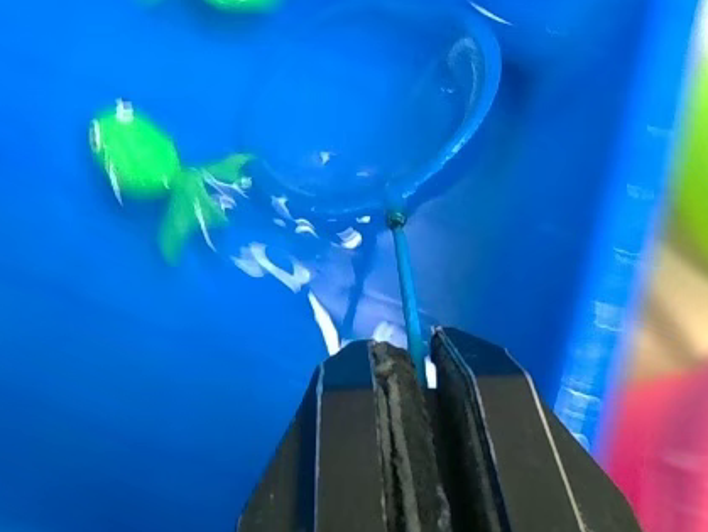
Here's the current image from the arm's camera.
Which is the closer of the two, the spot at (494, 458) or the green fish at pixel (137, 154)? The spot at (494, 458), I think.
